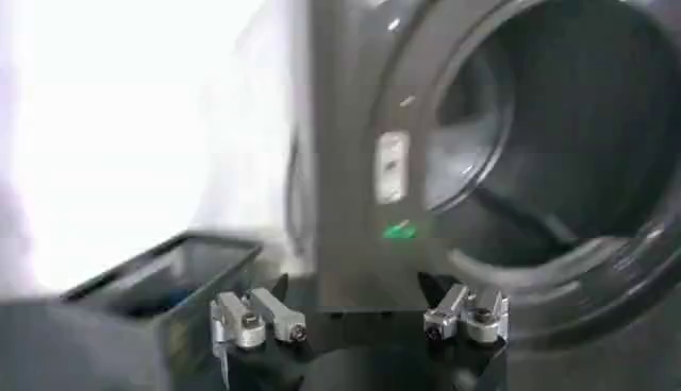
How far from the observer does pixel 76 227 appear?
3.467ft

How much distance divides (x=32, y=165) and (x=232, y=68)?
2.086ft

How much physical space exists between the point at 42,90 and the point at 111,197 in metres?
0.337

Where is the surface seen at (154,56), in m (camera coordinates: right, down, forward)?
(-0.584, -0.448, 1.090)

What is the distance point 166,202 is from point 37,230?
34.6 cm

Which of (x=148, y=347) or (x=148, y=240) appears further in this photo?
(x=148, y=240)

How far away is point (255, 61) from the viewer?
3.732ft

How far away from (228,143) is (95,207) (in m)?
0.448

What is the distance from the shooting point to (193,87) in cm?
115.6

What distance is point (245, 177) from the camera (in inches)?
48.05

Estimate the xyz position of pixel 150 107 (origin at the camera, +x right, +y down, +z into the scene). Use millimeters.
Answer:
(-606, -293, 1108)

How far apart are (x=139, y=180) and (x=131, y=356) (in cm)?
56.2

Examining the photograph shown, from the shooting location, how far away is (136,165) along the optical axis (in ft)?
3.643

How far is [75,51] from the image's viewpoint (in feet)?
3.262

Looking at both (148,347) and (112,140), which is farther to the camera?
(112,140)

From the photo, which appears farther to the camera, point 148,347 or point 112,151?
point 112,151

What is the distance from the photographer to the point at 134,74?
1073 mm

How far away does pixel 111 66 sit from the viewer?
1.041 metres

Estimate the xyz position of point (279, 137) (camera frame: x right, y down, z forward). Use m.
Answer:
(-0.207, -0.208, 1.171)

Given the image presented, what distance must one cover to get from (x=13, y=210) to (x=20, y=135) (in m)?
0.212

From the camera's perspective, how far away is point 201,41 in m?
1.140
